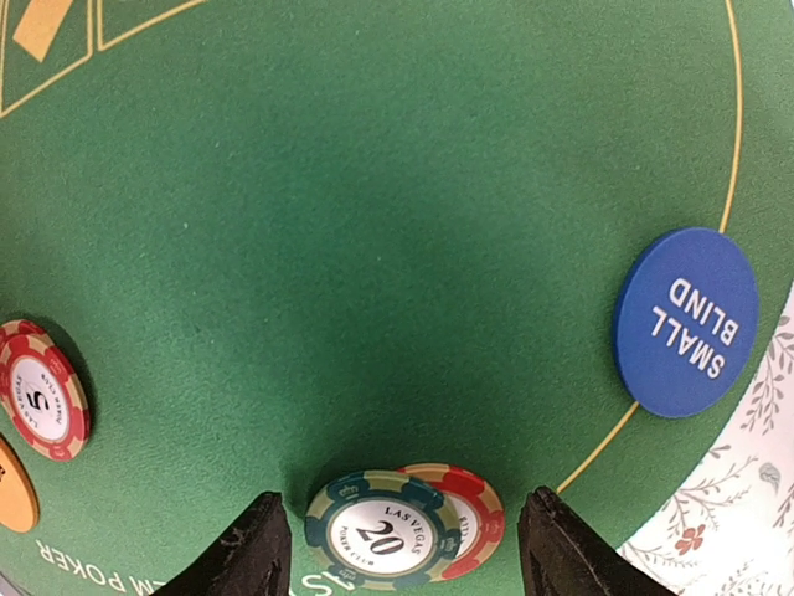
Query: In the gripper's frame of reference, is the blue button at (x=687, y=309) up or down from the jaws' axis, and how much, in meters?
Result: It's 0.047 meters up.
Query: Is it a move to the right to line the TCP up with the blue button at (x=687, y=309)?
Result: yes
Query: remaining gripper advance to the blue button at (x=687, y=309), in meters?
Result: 0.014 meters from the fingertips.
